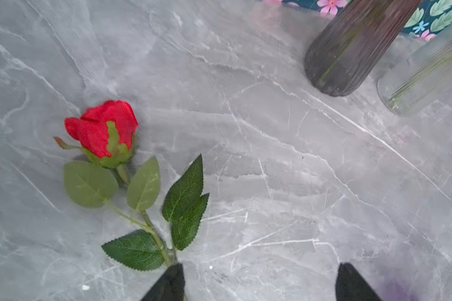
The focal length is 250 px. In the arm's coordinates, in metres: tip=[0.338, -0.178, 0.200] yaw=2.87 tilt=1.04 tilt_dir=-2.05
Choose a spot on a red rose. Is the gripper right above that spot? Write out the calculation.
Red rose: at (105, 131)
Spot straight below the gripper: (197, 290)
Gap right in the picture ≈ -0.105 m
Gap up in the picture ≈ 0.118 m
Picture right, in the arm's axes = (cos(yaw), sin(yaw)) = (cos(2.87), sin(2.87)) = (-0.963, 0.268)
Picture up, in the arm's axes = (-sin(yaw), cos(yaw)) = (-0.268, -0.963)
Move = gap right × picture right + gap up × picture up = -0.105 × (-0.963, 0.268) + 0.118 × (-0.268, -0.963) = (0.069, -0.142) m
New position = tip + move = (0.338, -0.178) + (0.069, -0.142) = (0.407, -0.320) m
Distance to move = √(0.069² + (-0.142)²) = 0.158 m
Lined up (within 0.02 m)? 0.158 ≥ 0.02, so no
